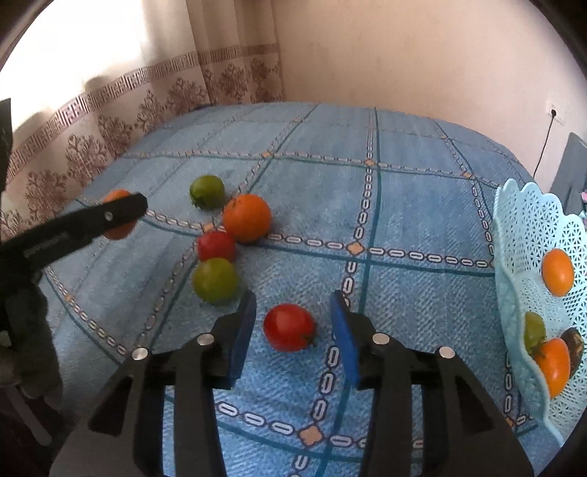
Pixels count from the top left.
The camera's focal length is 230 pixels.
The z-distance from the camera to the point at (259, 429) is 89 mm.
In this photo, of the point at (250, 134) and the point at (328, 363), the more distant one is the point at (250, 134).
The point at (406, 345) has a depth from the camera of 111 mm.
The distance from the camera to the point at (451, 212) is 173 mm.
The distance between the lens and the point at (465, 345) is 99 mm.
